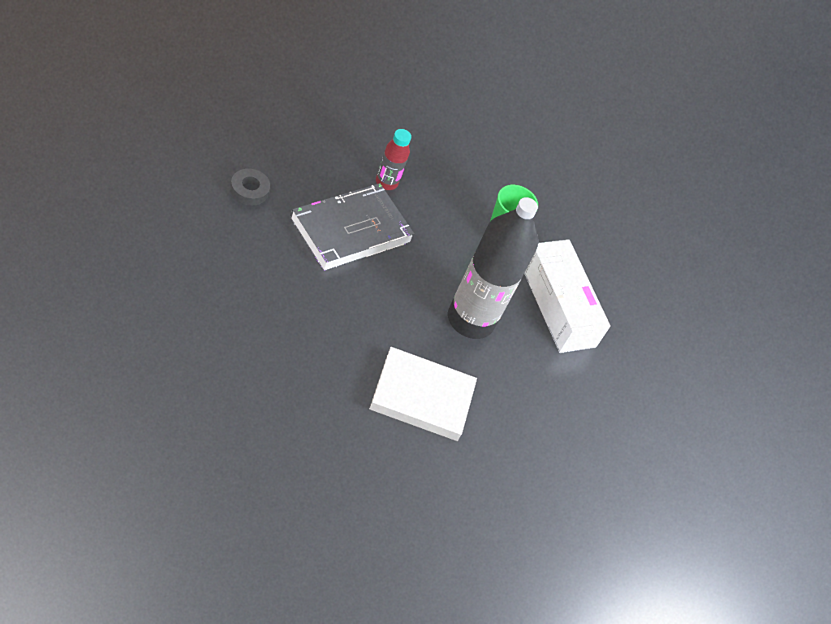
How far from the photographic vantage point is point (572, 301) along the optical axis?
211.1 cm

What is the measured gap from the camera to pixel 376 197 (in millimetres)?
2193

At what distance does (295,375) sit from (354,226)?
0.323 metres

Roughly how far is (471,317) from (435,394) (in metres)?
0.157

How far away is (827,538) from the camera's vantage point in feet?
6.698

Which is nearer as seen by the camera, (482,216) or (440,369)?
(440,369)

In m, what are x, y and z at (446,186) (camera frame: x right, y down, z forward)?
(0.059, -0.237, 2.288)

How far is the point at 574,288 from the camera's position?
83.79 inches

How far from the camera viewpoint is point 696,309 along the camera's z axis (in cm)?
226.8

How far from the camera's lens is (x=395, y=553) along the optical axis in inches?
71.89

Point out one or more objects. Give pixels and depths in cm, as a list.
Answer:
- bottle [393,160]: 218.1 cm

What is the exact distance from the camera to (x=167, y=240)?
205.3 cm

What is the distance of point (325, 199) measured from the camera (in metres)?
2.162

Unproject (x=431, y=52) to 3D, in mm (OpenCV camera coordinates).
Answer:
(33, -535, 2494)

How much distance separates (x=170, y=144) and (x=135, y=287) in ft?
1.068

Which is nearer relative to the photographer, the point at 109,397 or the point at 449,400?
the point at 109,397

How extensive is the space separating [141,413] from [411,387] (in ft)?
1.422

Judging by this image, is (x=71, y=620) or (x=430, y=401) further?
(x=430, y=401)
